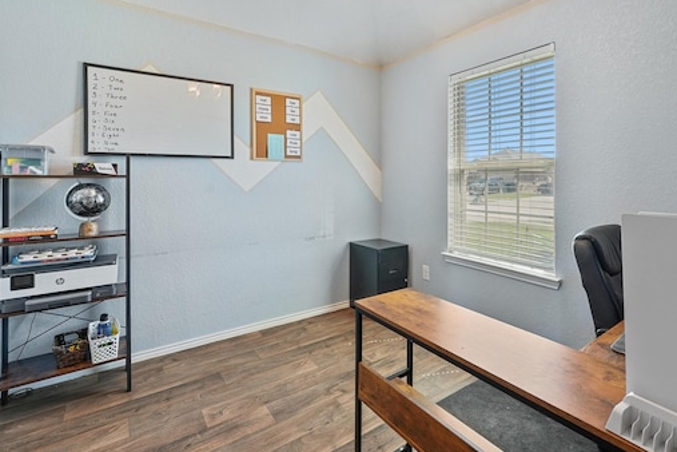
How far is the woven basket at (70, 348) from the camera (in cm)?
207.6
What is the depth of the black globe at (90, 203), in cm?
213.1
